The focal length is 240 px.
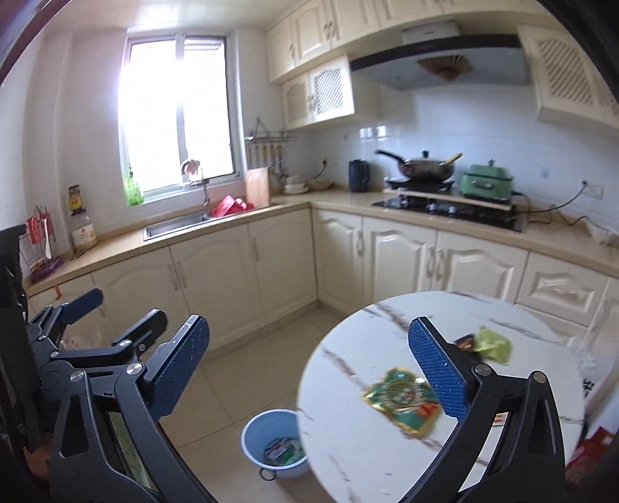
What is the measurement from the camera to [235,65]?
4.858 ft

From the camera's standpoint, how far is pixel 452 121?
3.615ft

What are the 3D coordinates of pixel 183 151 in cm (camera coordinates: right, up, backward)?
(-91.5, 73.7, -151.4)

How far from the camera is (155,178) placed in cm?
143.9

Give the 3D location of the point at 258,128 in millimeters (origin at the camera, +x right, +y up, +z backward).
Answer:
(-387, 972, -1718)

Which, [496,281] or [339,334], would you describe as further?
[496,281]

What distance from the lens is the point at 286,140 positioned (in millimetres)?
1883

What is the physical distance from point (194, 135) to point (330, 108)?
3.398ft

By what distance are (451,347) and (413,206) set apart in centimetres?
114.0

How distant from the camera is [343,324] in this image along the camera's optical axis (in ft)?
1.567

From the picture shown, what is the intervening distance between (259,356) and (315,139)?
1.826 metres

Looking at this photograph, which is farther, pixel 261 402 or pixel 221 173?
pixel 221 173

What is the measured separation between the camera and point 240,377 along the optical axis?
1146 mm

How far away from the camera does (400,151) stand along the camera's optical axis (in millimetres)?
1458

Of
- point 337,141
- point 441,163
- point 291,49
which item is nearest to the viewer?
point 441,163

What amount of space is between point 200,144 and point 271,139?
1.868 ft

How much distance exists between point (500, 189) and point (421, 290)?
0.587 metres

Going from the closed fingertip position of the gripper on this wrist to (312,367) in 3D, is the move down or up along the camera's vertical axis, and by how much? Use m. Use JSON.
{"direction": "down", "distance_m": 0.163}

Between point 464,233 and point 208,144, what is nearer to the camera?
point 464,233

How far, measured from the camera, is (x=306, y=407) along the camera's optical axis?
29.6 cm

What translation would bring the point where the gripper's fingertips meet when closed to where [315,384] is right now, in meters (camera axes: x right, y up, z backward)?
(0.014, -0.176, -0.208)

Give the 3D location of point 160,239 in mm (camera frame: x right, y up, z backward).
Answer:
(-660, 46, -943)

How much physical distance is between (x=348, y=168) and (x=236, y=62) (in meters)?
1.293

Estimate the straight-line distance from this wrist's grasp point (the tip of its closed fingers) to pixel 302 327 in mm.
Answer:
1487

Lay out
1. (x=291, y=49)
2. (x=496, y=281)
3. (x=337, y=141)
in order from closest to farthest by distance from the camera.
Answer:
(x=496, y=281), (x=291, y=49), (x=337, y=141)

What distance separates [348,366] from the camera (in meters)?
0.365

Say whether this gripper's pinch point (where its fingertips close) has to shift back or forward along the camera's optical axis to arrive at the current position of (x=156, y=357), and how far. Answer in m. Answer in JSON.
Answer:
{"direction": "back", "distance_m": 0.058}
